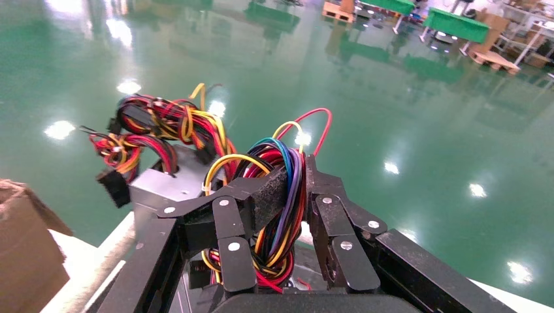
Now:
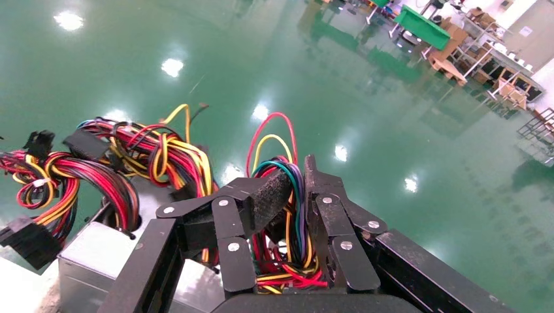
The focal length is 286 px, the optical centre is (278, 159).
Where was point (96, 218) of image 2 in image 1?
[151, 167]
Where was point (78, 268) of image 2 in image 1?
[144, 195]
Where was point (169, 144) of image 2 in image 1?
[191, 112]
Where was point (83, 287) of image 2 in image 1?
[146, 212]
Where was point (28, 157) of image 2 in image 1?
[109, 135]
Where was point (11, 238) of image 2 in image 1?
[103, 179]
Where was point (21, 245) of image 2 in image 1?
[109, 186]
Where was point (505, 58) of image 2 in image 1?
out of view
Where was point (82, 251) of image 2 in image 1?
[143, 183]
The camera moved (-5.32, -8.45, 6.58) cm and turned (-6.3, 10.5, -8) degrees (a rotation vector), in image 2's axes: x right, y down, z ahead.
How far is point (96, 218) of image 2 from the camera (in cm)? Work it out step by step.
Same point in image 1: (151, 167)
Lens distortion: small
Corrected for the turn = (151, 167) rotated by (6.3, -10.5, 8) degrees = (83, 111)
Parallax in y = 111 - 218 = -107 px
Pixels from centre = 111 - 159 = -48 px
Depth = (focal length * move down - pixels from centre * move ahead) / parallax = (286 * (-8.45) - (-48) * 6.58) / (-107) = (-2416.7 - (-315.84)) / (-107) = -2100.86 / (-107) = 19.6 cm
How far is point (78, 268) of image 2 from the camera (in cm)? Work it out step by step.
Same point in image 1: (144, 195)
Lens distortion: small
Corrected for the turn = (144, 195) rotated by (6.3, -10.5, 8) degrees = (72, 141)
Parallax in y = 141 - 268 = -127 px
Pixels from centre = 141 - 159 = -18 px
Depth = (focal length * move down - pixels from centre * move ahead) / parallax = (286 * (-8.45) - (-18) * 6.58) / (-127) = (-2416.7 - (-118.44)) / (-127) = -2298.26 / (-127) = 18.1 cm
